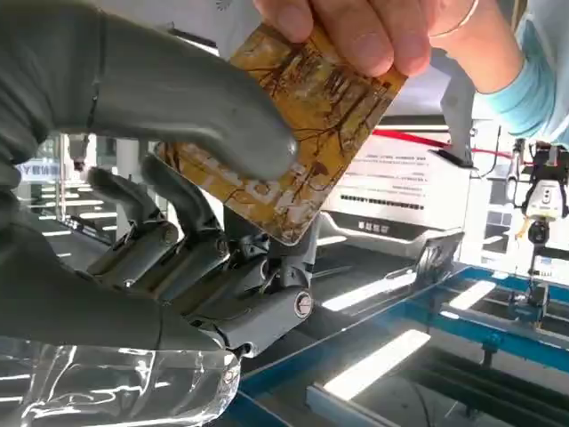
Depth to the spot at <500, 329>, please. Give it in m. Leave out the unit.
3.8

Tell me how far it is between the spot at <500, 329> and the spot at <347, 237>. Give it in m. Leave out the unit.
4.1

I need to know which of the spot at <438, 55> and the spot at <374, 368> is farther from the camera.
spot at <438, 55>

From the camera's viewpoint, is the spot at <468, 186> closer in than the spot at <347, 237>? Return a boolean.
true

